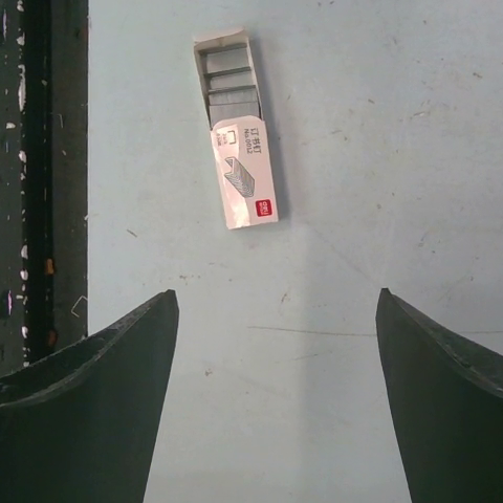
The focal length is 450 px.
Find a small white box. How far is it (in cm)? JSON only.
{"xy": [222, 51], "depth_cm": 24.7}
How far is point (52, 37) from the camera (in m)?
0.255
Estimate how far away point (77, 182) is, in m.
0.271
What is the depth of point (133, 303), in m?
0.263
